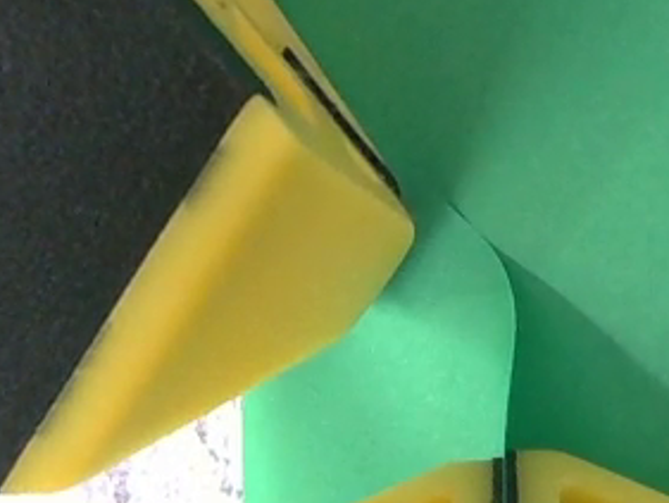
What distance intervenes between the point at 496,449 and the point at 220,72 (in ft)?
0.18

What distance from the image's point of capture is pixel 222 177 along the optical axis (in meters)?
0.07

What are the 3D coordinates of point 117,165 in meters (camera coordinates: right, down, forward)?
(-0.014, -0.006, 0.064)

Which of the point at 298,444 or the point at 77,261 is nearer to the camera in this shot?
the point at 77,261

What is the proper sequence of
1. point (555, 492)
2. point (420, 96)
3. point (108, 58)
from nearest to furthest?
point (108, 58) → point (555, 492) → point (420, 96)

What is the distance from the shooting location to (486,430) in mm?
100

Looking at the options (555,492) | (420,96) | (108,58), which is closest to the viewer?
(108,58)

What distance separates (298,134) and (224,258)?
11mm

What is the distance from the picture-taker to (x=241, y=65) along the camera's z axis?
6.3 cm

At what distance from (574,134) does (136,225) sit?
0.05m

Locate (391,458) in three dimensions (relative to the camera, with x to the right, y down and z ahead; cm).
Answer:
(0.7, 2.3, 10.6)

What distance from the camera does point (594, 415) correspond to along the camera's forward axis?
94mm

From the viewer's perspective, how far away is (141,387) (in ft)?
0.24

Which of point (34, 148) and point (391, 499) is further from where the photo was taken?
point (391, 499)

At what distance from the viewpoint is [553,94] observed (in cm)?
9.5

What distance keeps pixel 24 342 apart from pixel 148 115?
18 millimetres

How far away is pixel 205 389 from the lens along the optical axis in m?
0.08

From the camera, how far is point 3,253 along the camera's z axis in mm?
65

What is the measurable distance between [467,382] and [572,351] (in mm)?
12

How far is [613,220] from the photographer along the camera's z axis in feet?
0.30

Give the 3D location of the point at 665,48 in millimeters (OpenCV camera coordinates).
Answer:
(33, -20, 88)

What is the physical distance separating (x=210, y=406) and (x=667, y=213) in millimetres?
47
